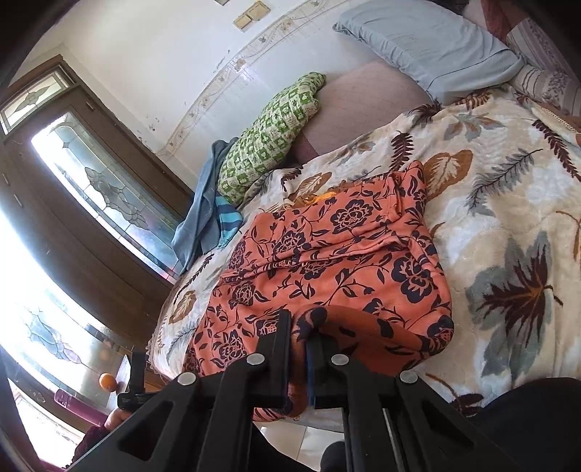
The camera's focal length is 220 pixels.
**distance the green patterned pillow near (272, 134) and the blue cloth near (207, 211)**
about 36.9 centimeters

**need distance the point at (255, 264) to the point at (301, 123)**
about 50.4 centimeters

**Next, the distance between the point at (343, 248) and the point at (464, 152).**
about 30.6 centimeters

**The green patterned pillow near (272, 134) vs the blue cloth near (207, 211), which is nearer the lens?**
the green patterned pillow

